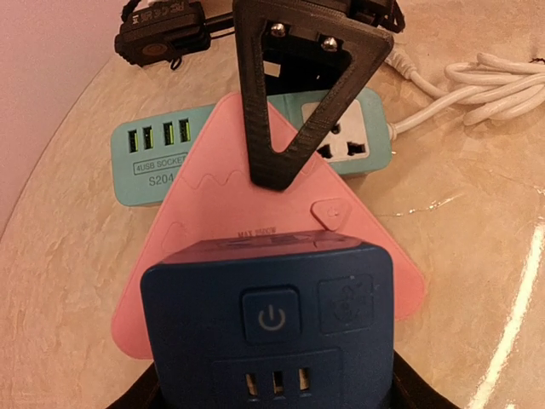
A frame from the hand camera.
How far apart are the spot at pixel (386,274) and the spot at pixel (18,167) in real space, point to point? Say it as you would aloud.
Fifty-five centimetres
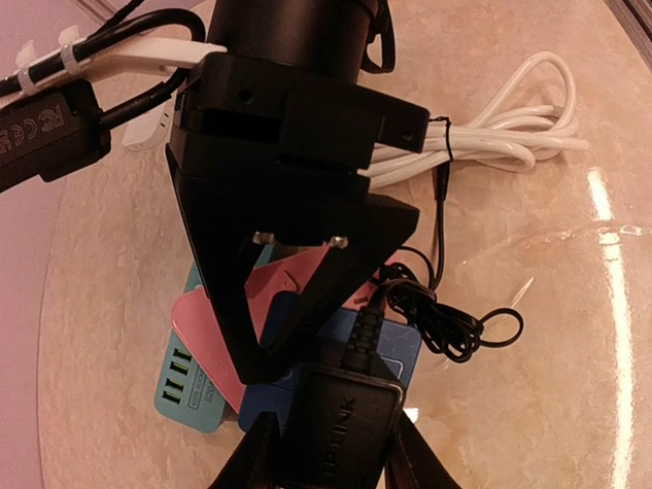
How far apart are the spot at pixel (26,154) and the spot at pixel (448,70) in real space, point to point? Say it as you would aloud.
Twenty-seven centimetres
